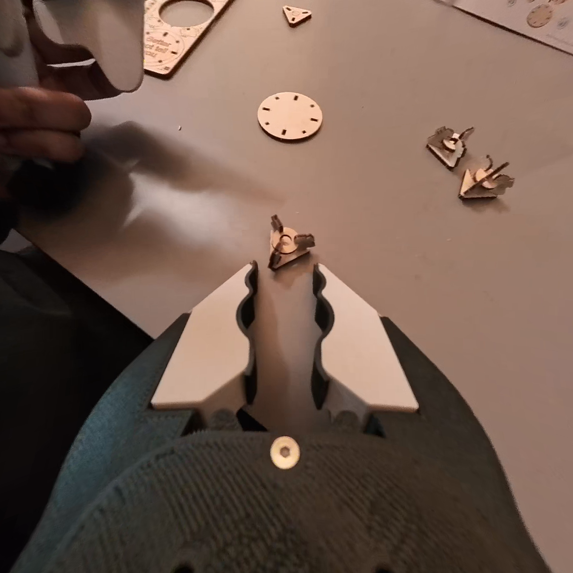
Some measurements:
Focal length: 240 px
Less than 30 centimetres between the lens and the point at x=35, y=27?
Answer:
Yes.
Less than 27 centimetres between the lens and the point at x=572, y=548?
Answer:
Yes.
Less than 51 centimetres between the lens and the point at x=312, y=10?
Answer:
Yes.
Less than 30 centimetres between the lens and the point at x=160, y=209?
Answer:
Yes.
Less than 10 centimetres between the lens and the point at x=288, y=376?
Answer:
No.
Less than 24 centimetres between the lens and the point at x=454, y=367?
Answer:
Yes.
